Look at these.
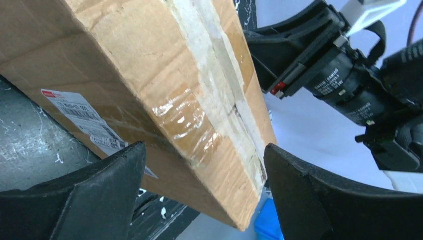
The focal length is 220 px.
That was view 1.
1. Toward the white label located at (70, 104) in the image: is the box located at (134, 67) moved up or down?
down
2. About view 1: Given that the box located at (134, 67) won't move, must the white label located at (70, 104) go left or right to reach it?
right
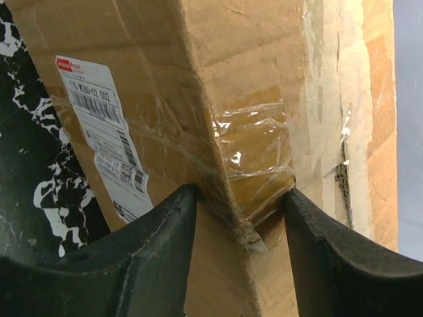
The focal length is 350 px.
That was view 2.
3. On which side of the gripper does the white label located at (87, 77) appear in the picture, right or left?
left
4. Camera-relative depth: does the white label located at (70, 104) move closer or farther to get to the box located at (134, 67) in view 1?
closer
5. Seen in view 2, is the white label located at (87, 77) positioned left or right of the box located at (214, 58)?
left
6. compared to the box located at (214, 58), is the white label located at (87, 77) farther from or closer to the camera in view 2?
farther
